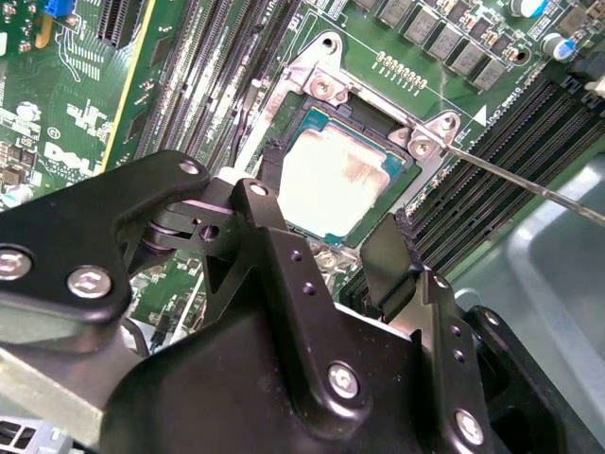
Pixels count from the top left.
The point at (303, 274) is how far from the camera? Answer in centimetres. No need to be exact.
Maybe 8 cm.

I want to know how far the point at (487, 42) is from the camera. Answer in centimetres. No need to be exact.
The camera is 13 cm from the point at (487, 42).

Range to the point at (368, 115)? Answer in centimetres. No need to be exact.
Roughly 15 cm.

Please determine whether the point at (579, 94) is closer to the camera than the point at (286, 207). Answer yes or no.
Yes

